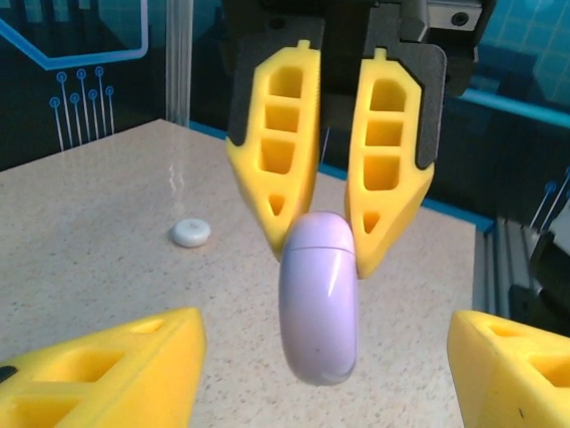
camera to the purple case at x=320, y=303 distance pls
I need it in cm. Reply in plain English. Roughly 9.4 centimeters.
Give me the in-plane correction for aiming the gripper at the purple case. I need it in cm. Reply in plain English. The offset is 0.1 centimeters to the left and 0.5 centimeters up.
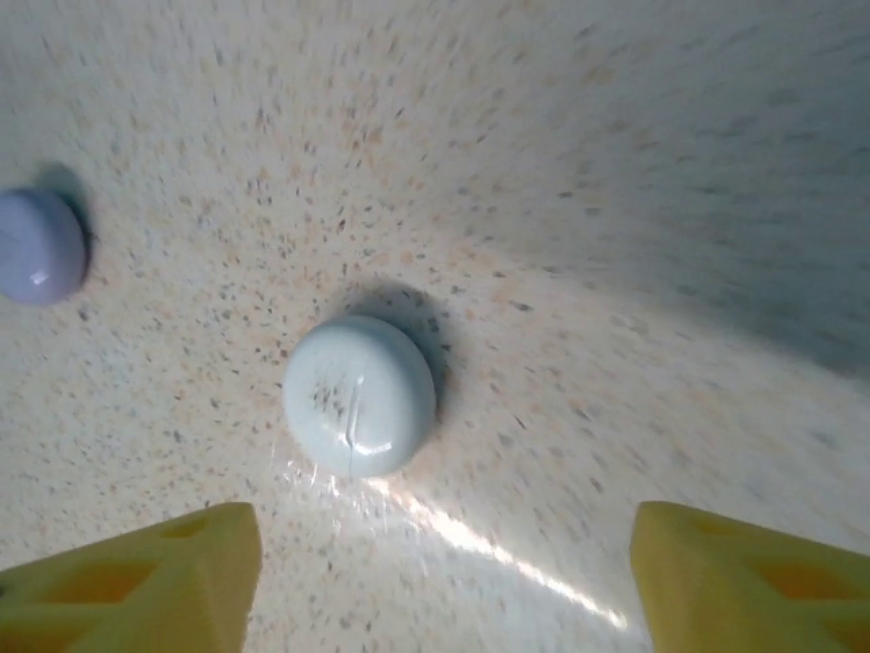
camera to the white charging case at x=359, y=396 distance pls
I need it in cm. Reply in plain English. Roughly 15.0 centimeters.
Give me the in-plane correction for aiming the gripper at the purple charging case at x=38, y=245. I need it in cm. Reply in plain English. The offset is 15.9 centimeters to the left and 1.1 centimeters up.
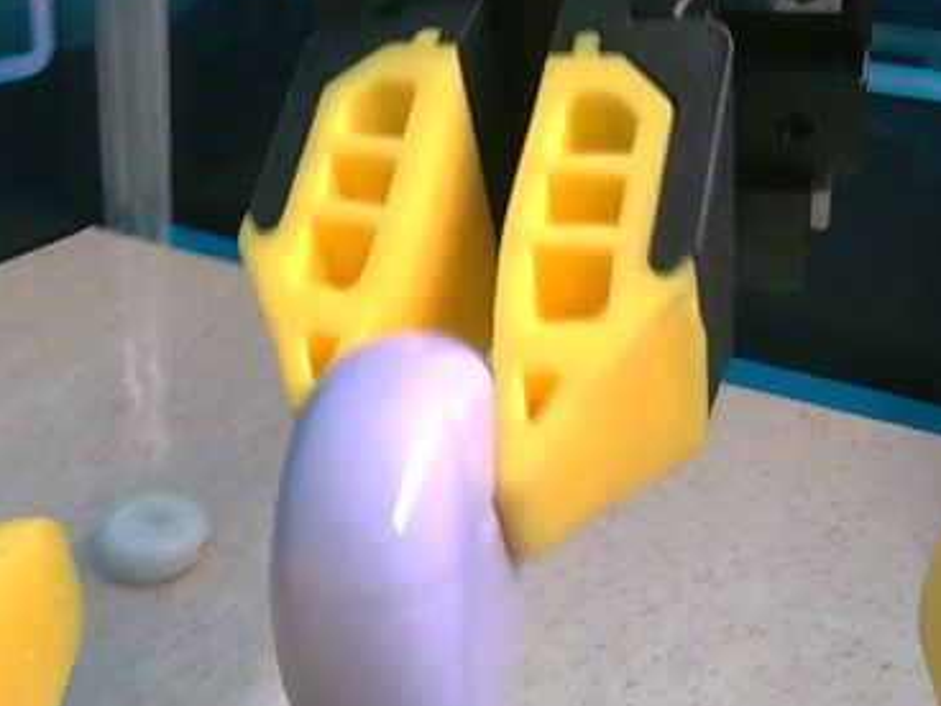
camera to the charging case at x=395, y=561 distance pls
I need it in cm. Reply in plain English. Roughly 9.5 centimeters.
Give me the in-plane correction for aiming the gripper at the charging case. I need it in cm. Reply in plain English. The offset is 1.0 centimeters to the left and 0.0 centimeters up.
